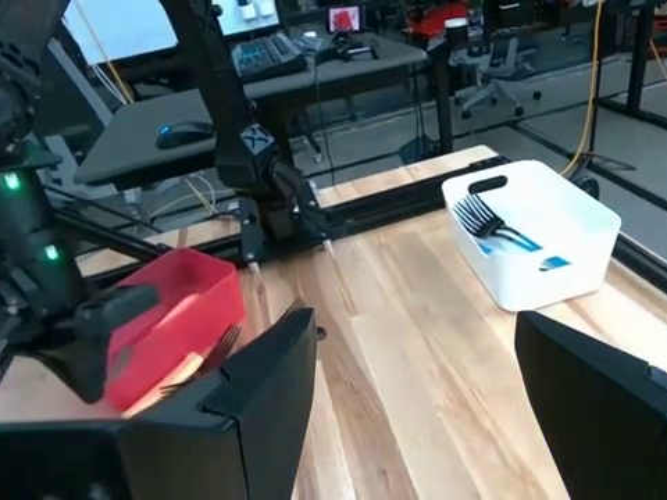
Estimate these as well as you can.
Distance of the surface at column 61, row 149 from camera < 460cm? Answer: Yes
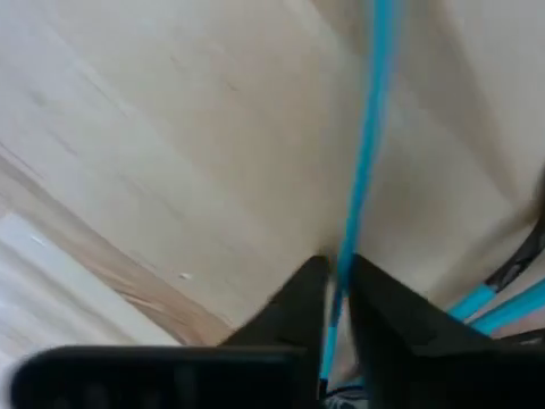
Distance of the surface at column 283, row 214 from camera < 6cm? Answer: No
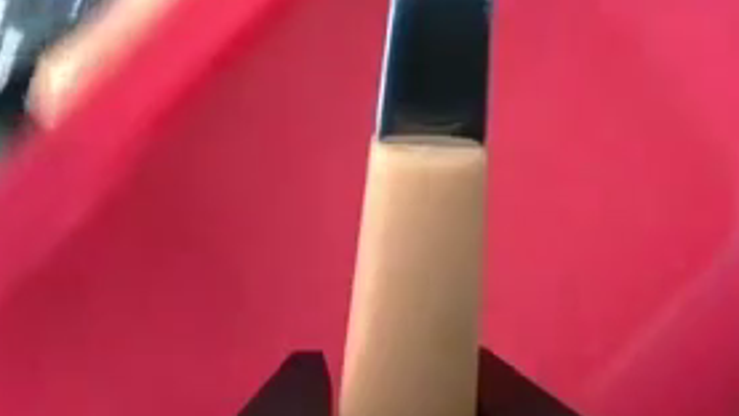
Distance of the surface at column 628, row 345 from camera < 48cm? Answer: Yes
